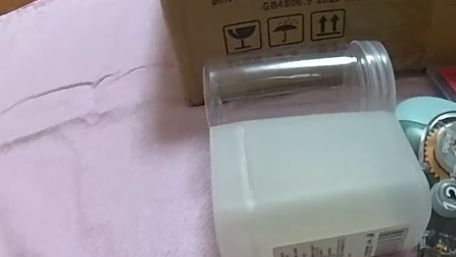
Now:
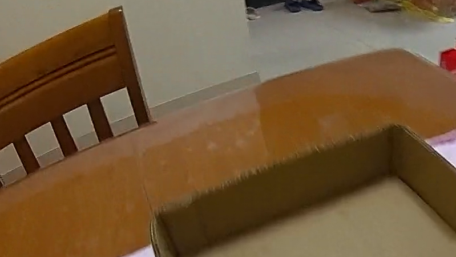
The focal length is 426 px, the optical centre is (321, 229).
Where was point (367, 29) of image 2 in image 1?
out of view
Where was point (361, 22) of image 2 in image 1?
out of view
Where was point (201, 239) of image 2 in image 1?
out of view
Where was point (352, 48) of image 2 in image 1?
out of view
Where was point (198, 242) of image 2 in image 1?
out of view
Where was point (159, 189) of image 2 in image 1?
out of view
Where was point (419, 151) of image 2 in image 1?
out of view
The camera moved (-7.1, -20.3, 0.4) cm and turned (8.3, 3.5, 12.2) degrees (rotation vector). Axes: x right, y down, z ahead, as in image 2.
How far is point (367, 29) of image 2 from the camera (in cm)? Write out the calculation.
Same point in image 1: out of view, so can't triangulate
Estimated depth ≈ 272.7 cm
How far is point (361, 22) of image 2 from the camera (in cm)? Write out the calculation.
Same point in image 1: out of view, so can't triangulate
Estimated depth ≈ 286.1 cm
